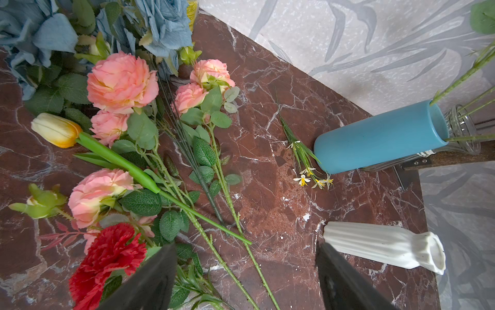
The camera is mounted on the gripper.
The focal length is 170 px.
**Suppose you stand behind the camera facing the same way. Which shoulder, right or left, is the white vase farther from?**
left

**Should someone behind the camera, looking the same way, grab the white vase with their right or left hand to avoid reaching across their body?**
right

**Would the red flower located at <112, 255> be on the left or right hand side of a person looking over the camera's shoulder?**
left

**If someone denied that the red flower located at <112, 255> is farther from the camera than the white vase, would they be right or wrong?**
right

